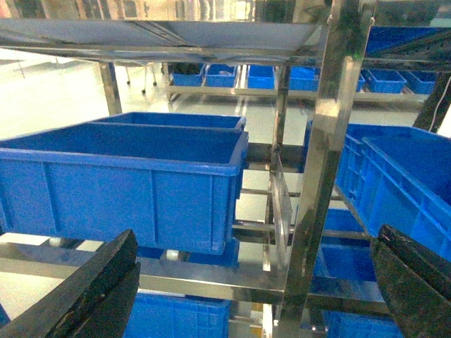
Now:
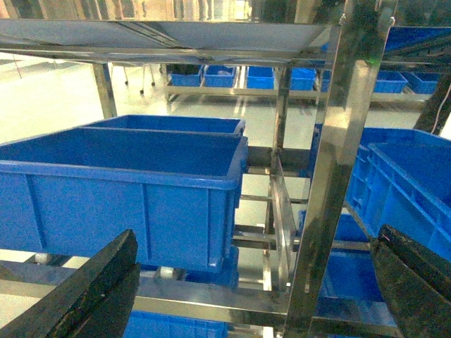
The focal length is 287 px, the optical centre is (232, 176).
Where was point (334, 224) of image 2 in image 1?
[325, 204]
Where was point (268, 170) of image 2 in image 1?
[268, 166]
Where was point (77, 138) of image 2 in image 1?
[86, 133]
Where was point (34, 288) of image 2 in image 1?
[49, 268]
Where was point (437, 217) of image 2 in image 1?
[421, 200]
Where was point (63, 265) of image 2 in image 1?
[77, 248]
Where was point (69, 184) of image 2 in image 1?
[83, 172]
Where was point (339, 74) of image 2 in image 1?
[328, 69]
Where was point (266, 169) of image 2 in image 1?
[266, 165]
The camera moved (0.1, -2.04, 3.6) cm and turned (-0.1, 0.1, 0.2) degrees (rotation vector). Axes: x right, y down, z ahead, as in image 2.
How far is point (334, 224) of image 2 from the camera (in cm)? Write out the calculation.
In image 1: (325, 204)
Lens distortion: small
Corrected for the turn = (325, 204) rotated by (0.1, -0.1, -0.2) degrees = (325, 203)
Parallax in y = 203 − 224 = -21 px
Pixels from centre = 203 − 176 = 27 px
Depth = (focal length × move down − pixels from centre × move ahead) ÷ parallax = (287 × (-2.04) − 27 × 3.6) ÷ (-21) = (-585.48 − 97.2) ÷ (-21) = -682.68 ÷ (-21) = 32.5 cm
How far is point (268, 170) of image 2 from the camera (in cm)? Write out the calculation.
In image 1: (268, 166)
Lens distortion: small
Corrected for the turn = (268, 166) rotated by (0.1, -0.1, -0.2) degrees = (267, 165)
Parallax in y = 165 − 170 = -5 px, too small to triangulate
Depth by eye ≈ 109.8 cm
